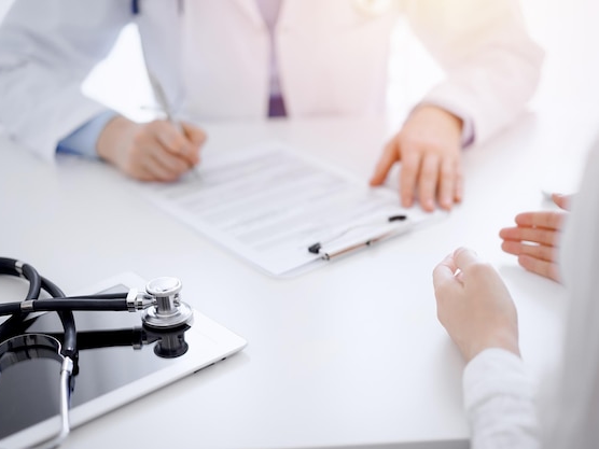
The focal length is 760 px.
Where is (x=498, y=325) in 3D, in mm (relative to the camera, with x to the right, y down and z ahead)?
(178, 91, 676)

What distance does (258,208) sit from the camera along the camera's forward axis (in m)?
0.98

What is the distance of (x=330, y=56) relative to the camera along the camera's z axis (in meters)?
1.37

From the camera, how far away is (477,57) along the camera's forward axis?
1.26 metres

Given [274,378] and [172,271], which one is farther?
[172,271]

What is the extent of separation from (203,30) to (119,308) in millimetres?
757

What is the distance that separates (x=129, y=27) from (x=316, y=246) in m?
0.88

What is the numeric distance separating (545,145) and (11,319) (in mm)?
822

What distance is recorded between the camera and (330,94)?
1398 mm

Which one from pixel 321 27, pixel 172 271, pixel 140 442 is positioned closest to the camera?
pixel 140 442

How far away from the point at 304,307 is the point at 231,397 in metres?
0.16

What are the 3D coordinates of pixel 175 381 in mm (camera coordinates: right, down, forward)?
(-107, 135, 653)

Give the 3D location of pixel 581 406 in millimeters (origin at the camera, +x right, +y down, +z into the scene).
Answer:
(186, 120, 499)

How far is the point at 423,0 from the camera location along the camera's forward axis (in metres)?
1.35

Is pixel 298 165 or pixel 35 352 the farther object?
pixel 298 165

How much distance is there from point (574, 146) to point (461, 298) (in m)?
0.56

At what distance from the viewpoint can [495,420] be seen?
0.58m

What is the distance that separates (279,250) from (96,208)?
27 cm

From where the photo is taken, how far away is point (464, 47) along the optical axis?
52.0 inches

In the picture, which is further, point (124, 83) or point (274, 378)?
point (124, 83)

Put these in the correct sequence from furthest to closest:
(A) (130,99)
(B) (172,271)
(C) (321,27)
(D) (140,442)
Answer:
(A) (130,99) > (C) (321,27) > (B) (172,271) > (D) (140,442)

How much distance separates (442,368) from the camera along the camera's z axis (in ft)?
2.20

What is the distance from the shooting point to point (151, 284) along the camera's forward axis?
0.72 metres
